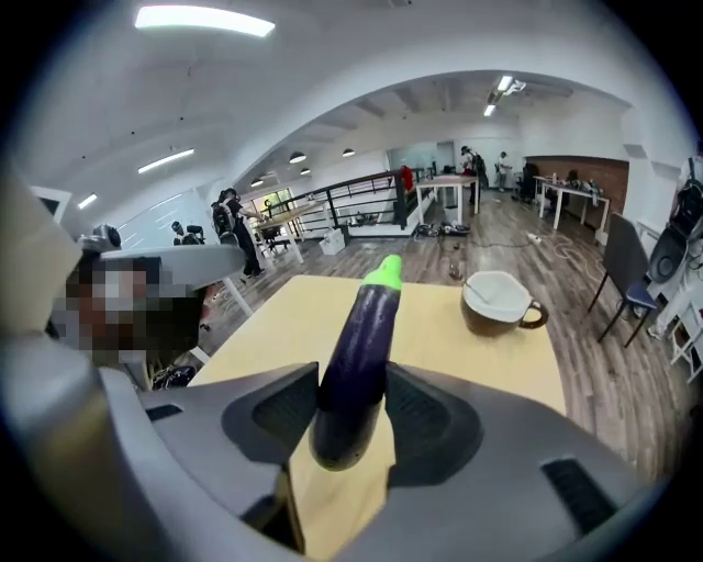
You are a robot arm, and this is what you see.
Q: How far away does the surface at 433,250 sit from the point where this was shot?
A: ~1940 mm
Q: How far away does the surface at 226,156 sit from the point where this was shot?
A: ~3382 mm
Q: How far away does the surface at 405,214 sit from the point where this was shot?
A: ~2430 mm
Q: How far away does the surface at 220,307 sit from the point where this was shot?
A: ~2147 mm
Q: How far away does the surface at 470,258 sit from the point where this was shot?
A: ~1636 mm
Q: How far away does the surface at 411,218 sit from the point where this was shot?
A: ~2876 mm
